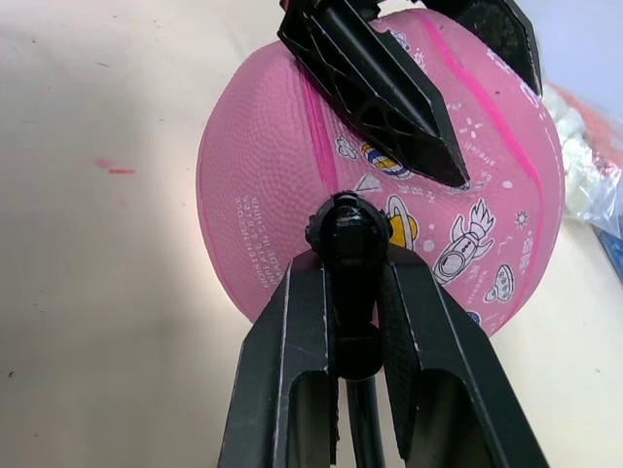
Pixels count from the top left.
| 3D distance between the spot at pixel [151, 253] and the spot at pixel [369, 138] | 6.6 inches |
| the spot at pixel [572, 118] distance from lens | 19.7 inches |
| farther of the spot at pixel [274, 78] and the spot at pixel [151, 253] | the spot at pixel [151, 253] |
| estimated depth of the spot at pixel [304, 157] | 4.5 inches |
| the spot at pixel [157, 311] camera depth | 8.5 inches |
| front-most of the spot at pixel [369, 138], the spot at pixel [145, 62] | the spot at pixel [369, 138] |
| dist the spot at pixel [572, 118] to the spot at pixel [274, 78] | 20.9 inches |
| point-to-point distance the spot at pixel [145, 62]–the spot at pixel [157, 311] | 8.6 inches |
